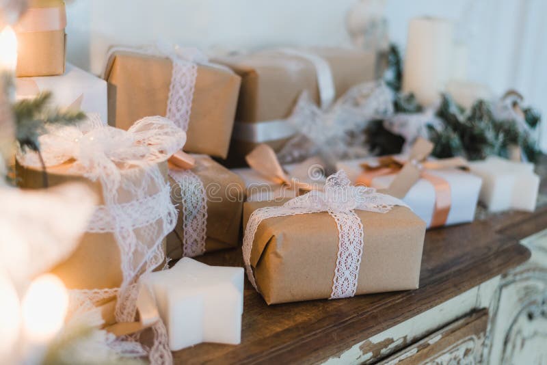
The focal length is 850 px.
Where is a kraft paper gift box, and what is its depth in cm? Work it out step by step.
Pixel: (316, 252)
Edges: (250, 258), (421, 249)
Apparent size = √((421 − 250)² + (258 − 249)²) = 171 px
True size ≈ 16.5 cm
Distance = focal length × true size / apparent size = 850 × 16.5 / 171 = 82.0 cm
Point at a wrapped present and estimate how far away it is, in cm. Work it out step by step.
Pixel: (117, 207)
Edges: (94, 115), (119, 320)
Apparent size = √((119 − 94)² + (320 − 115)²) = 207 px
True size ≈ 18.4 cm
Distance = focal length × true size / apparent size = 850 × 18.4 / 207 = 75.6 cm
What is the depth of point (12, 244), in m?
0.707
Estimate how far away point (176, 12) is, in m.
1.120
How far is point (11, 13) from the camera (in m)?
0.685
